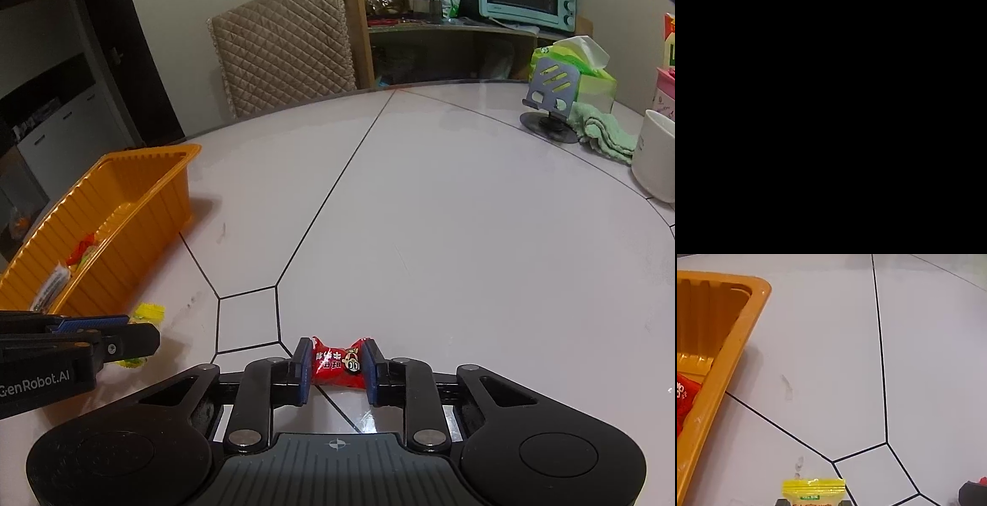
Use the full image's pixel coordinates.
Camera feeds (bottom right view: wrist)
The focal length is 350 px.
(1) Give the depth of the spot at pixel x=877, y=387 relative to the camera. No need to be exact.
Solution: 285 mm
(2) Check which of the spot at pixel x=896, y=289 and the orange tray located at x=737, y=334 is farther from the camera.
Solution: the spot at pixel x=896, y=289
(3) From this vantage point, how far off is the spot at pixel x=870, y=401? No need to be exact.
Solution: 272 mm
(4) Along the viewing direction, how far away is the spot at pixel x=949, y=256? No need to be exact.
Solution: 539 mm
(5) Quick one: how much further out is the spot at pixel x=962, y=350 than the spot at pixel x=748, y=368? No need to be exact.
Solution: 67 mm
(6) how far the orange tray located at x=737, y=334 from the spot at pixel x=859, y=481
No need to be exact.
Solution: 122 mm
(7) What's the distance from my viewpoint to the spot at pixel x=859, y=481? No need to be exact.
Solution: 220 mm
